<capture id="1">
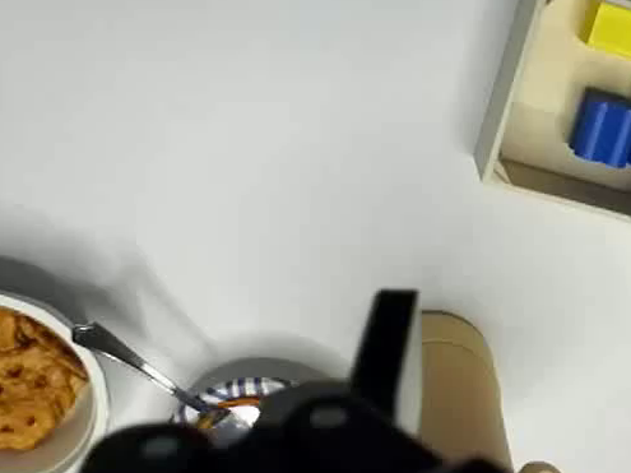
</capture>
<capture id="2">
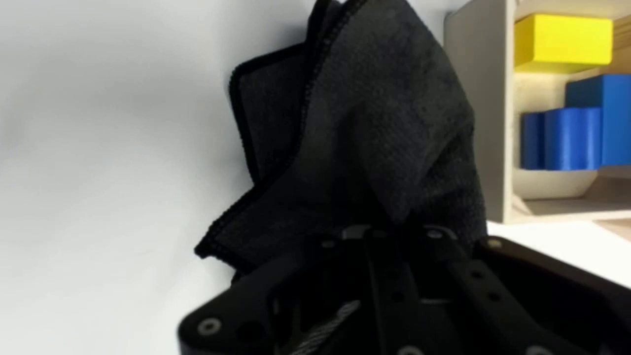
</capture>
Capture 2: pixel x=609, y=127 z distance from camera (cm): 24
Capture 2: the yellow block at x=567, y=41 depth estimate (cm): 23
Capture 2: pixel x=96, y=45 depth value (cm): 21
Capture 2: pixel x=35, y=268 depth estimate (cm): 21
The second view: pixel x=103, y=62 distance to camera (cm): 21
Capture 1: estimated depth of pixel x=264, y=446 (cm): 12
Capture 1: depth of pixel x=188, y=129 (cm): 64
